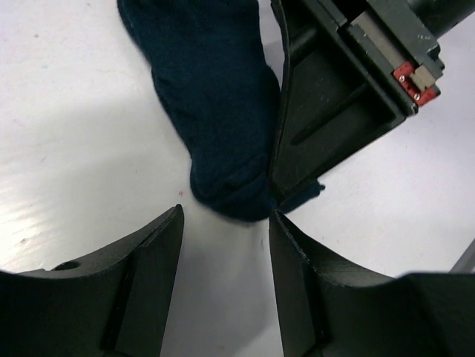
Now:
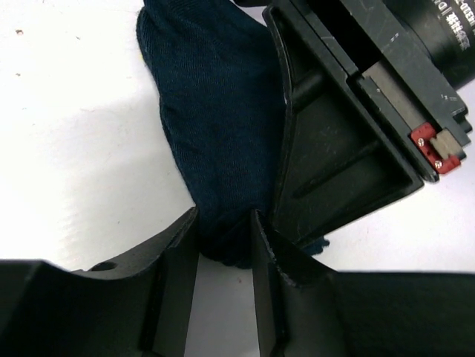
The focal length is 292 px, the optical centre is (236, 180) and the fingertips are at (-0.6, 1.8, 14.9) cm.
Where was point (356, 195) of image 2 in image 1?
[347, 138]
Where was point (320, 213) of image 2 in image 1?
[316, 156]
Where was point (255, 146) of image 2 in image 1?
[246, 107]
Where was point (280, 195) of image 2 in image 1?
[279, 142]
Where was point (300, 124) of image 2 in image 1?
[296, 76]
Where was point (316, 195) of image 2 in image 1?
[312, 141]
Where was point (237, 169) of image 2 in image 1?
[234, 130]
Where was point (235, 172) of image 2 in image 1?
[233, 132]
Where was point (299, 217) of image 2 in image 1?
[297, 162]
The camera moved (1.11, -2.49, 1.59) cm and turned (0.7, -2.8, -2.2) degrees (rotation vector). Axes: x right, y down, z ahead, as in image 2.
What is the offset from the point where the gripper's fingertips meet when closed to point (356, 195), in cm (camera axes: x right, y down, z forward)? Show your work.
Same point in image 1: (347, 138)
Lens distortion: small
With the camera's turn undone = (347, 138) rotated by (-0.7, 2.8, 2.2) degrees = (365, 145)
Parallax in y = 145 - 195 = -50 px
Pixels from centre = 145 - 180 = -35 px
Depth = (focal length · move down - pixels from centre · move ahead) / parallax = (292 · (-2.49) - (-35) · 1.59) / (-50) = (-727.08 - (-55.65)) / (-50) = -671.43 / (-50) = 13.4 cm
Right of the camera = (x - centre x) · depth / focal length = (356 - 236) · 13.4 / 292 = 5.5 cm
Down from the camera = (y - centre y) · depth / focal length = (195 - 180) · 13.4 / 292 = 0.7 cm
From the fingertips = (right, down, depth) - fingertips = (5.5, 0.7, 13.4) - (-0.6, 1.8, 14.9) = (6.1, -1.1, -1.5) cm
Between the fingers? no
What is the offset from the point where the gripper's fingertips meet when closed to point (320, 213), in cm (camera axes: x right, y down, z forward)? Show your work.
Same point in image 1: (316, 156)
Lens distortion: small
With the camera's turn undone = (316, 156) rotated by (-0.7, 2.8, 2.2) degrees = (332, 163)
Parallax in y = 163 - 213 = -50 px
Pixels from centre = 163 - 180 = -17 px
Depth = (focal length · move down - pixels from centre · move ahead) / parallax = (292 · (-2.49) - (-17) · 1.59) / (-50) = (-727.08 - (-27.03)) / (-50) = -700.05 / (-50) = 14.0 cm
Right of the camera = (x - centre x) · depth / focal length = (320 - 236) · 14.0 / 292 = 4.0 cm
Down from the camera = (y - centre y) · depth / focal length = (213 - 180) · 14.0 / 292 = 1.6 cm
From the fingertips = (right, down, depth) - fingertips = (4.0, 1.6, 14.0) - (-0.6, 1.8, 14.9) = (4.6, -0.2, -0.9) cm
Between the fingers? maybe
